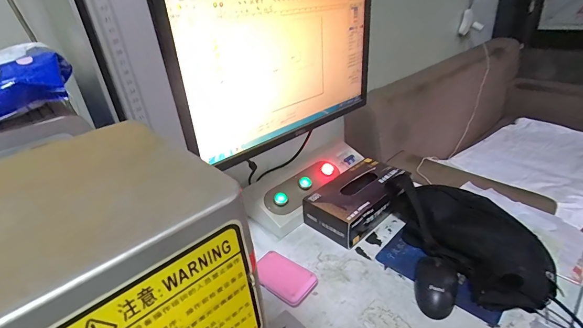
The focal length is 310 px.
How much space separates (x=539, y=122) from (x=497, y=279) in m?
1.363

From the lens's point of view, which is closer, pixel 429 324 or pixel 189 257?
pixel 189 257

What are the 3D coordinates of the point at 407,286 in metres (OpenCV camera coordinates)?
(0.188, 0.200, 0.510)

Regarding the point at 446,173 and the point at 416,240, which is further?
the point at 446,173

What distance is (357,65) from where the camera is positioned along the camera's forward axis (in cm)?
64.3

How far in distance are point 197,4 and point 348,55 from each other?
323mm

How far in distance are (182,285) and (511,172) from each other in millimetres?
1496

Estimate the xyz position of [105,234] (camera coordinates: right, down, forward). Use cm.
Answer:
(-6.0, 2.3, 10.2)

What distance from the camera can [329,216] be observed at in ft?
1.941

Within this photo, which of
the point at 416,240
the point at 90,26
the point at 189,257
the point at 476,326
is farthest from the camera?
the point at 416,240

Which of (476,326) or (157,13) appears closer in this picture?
(157,13)

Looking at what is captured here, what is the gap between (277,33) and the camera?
1.609ft

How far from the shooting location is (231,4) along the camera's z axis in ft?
1.369

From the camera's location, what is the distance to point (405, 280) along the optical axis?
523 millimetres

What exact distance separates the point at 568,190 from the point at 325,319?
1.136 metres

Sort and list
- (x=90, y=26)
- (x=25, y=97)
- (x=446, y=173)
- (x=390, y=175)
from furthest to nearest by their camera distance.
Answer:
(x=446, y=173) → (x=390, y=175) → (x=90, y=26) → (x=25, y=97)

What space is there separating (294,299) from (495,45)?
152.0 centimetres

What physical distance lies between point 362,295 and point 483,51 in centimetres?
131.0

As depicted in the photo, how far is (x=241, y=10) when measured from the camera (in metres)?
0.431

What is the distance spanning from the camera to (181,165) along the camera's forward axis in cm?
13.3

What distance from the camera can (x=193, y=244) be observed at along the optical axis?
0.105m

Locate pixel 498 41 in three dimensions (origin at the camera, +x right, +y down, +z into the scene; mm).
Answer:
(973, -578, 1475)

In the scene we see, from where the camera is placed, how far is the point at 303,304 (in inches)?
19.69
